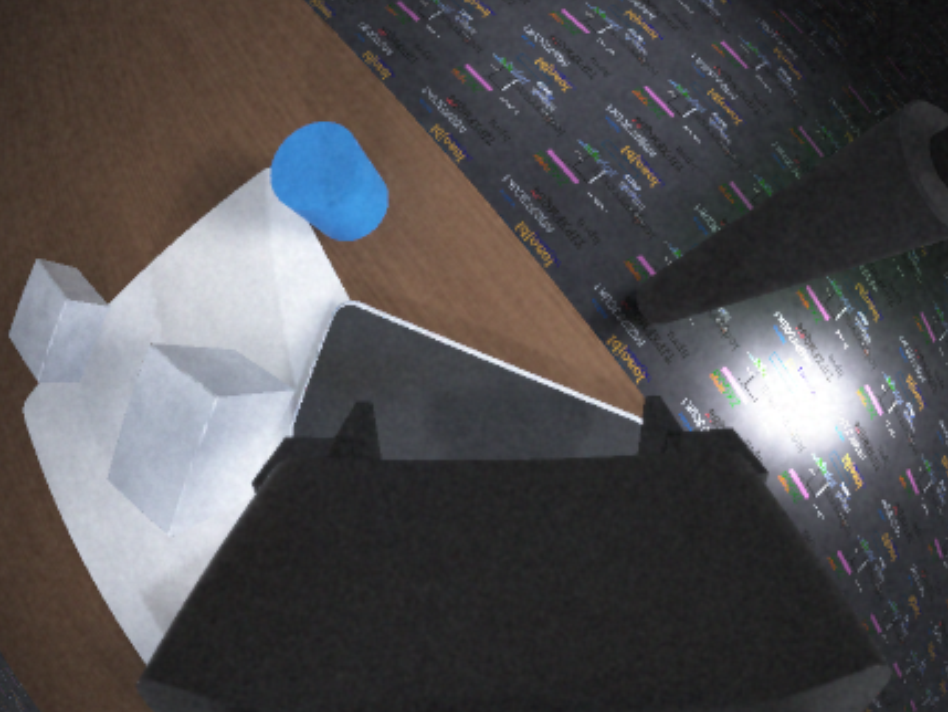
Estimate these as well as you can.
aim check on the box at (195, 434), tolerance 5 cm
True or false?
False.
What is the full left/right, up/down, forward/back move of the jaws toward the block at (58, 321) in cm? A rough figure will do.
Head 24 cm to the left, 2 cm up and 6 cm forward.
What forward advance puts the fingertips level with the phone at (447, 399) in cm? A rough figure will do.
It's 7 cm.
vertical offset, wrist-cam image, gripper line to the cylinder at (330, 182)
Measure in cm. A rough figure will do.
Estimate: 7 cm up.
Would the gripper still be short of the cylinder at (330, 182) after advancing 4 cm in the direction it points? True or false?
True.
